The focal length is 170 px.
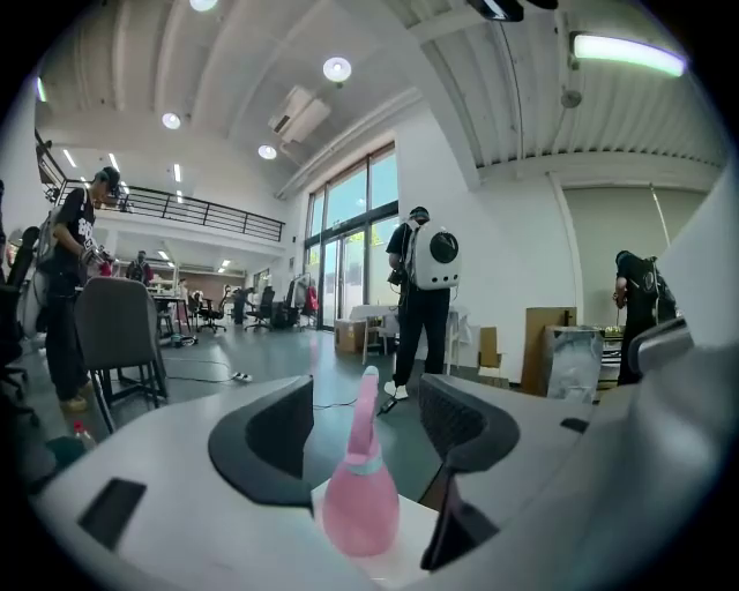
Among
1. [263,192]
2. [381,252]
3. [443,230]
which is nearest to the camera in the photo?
[443,230]

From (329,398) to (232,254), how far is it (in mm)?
5959

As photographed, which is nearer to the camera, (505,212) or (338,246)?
(505,212)

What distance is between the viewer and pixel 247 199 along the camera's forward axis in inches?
177.72

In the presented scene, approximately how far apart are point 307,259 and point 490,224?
4.669m

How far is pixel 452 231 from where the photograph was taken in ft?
7.178

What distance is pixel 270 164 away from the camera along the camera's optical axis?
4648 mm

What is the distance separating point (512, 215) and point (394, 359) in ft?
7.865

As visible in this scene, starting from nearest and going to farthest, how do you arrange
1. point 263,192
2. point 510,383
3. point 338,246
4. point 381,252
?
point 510,383 → point 381,252 → point 338,246 → point 263,192

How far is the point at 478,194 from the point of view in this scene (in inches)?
76.29

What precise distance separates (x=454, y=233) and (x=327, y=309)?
330.5 cm

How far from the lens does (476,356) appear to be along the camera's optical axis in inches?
72.59

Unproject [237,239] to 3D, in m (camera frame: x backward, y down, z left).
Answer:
(-4.402, -1.593, 3.907)

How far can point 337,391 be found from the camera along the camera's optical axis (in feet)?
4.434

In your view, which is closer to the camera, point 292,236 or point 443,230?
point 443,230

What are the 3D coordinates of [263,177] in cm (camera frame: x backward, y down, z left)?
(-477.6, -393.1, 352.7)

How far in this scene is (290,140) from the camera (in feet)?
11.736

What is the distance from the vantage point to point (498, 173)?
68.22 inches

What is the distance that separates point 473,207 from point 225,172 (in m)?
6.524

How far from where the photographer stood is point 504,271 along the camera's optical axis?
1.763 metres

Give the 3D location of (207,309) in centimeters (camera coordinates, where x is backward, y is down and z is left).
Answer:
(-327.9, 41.7, 381.6)

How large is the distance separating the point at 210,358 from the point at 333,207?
438.7cm

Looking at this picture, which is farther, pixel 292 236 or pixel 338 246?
pixel 292 236
